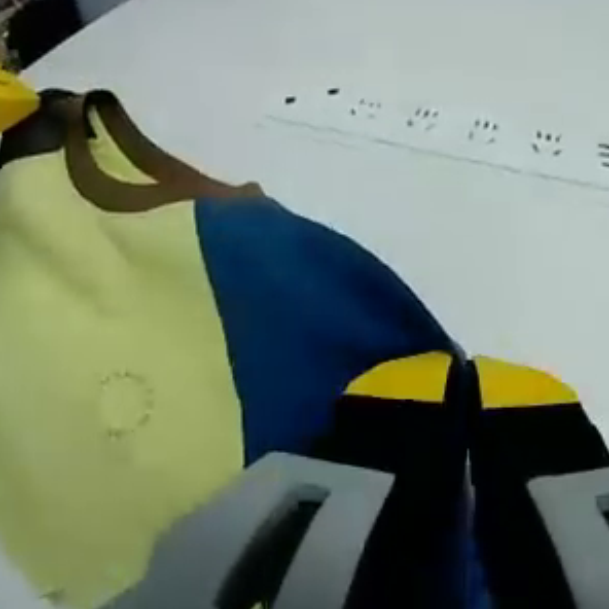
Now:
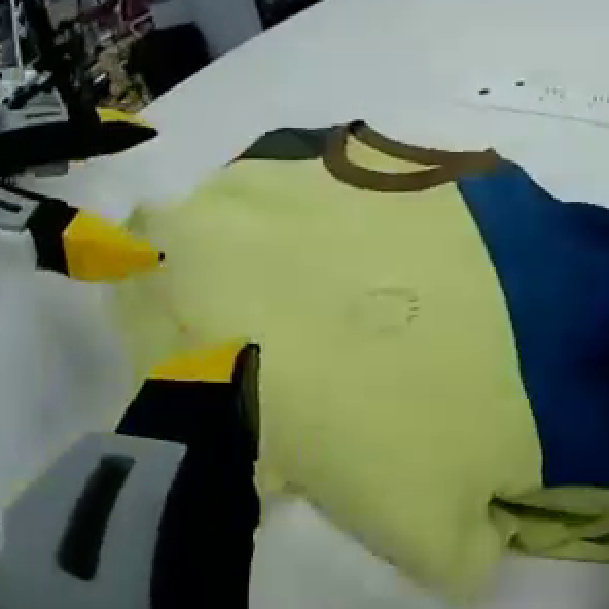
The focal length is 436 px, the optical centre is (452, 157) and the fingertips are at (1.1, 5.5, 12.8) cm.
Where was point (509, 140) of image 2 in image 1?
[295, 170]
